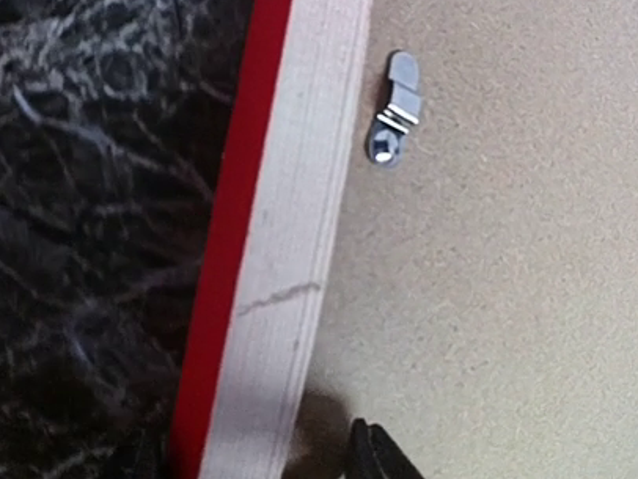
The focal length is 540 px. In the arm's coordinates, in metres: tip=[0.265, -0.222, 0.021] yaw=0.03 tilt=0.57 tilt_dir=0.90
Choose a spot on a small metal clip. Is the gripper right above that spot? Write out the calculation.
Small metal clip: at (395, 121)
Going straight down, the gripper lands at: (257, 452)
Offset right in the picture: about 0.032 m
Offset up in the picture: about 0.063 m
Picture right, in the arm's axes = (cos(yaw), sin(yaw)) = (cos(0.03), sin(0.03)) = (1.000, 0.030)
Picture up, in the arm's axes = (-sin(yaw), cos(yaw)) = (-0.030, 1.000)
Move = offset right * picture right + offset up * picture up = 0.032 * (1.000, 0.030) + 0.063 * (-0.030, 1.000) = (0.030, 0.064) m
New position = tip + move = (0.265, -0.222) + (0.030, 0.064) = (0.295, -0.158) m
Length of the move = sqrt(0.030^2 + 0.064^2) = 0.071 m
Lined up (within 0.02 m)? 0.071 >= 0.02, so no
